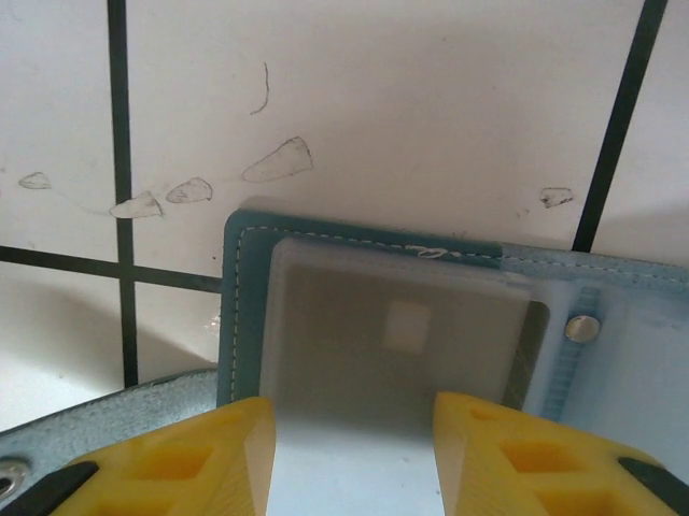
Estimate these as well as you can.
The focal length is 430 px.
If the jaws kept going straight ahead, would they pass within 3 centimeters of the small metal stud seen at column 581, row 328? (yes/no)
no
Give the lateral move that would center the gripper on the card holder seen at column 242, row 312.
2.5 centimeters left
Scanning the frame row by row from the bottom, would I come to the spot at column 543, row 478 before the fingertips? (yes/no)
yes
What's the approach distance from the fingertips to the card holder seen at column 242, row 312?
around 1.2 centimeters
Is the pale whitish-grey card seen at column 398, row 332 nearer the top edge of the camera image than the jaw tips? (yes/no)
yes
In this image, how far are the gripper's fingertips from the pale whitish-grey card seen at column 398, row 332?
around 2.2 centimeters
